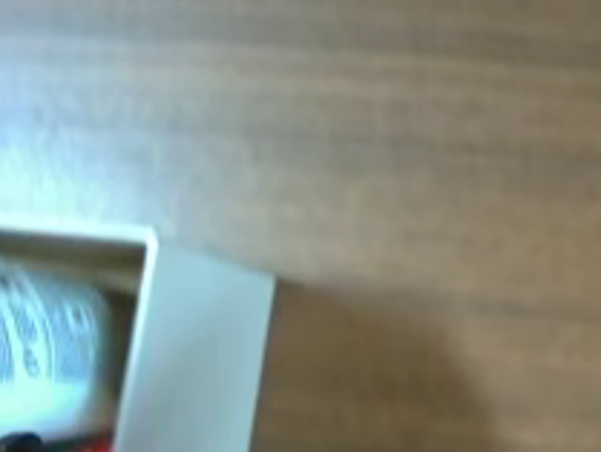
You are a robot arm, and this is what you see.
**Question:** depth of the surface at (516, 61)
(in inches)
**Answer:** Looks like 14.5 inches.

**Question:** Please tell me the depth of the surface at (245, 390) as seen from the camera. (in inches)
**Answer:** About 14.2 inches.

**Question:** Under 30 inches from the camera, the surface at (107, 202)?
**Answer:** Yep

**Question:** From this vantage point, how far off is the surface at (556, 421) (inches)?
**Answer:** 13.3 inches.

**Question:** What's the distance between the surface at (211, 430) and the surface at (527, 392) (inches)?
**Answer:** 4.4 inches or so.

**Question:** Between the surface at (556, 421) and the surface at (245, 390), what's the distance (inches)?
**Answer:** approx 4.5 inches

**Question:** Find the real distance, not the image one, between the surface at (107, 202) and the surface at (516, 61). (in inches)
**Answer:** My estimate is 7.0 inches.

